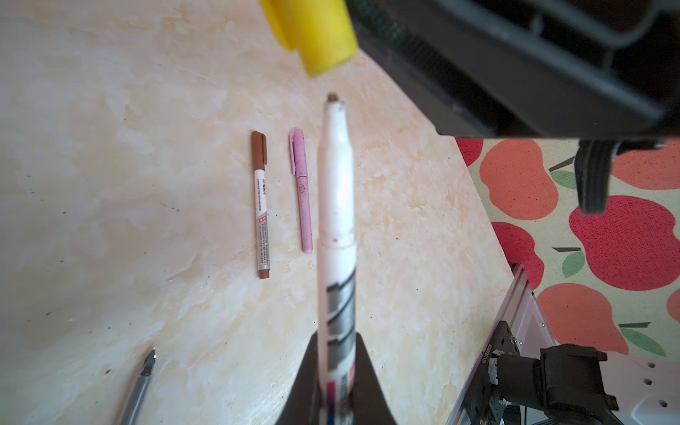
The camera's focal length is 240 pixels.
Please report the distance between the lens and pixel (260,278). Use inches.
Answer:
In this image, the depth of pixel (260,278) is roughly 8.6 in.
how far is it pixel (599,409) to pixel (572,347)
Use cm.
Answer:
A string stretched from pixel (599,409) to pixel (572,347) would measure 6.2 cm.
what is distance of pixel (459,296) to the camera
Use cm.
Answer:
The distance between the lens and pixel (459,296) is 40.6 cm.
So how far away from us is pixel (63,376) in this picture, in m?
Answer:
The depth of pixel (63,376) is 0.141 m.
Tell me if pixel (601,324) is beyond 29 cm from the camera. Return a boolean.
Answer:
True
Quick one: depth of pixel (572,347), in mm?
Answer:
From the viewpoint of this photo, pixel (572,347) is 317 mm away.
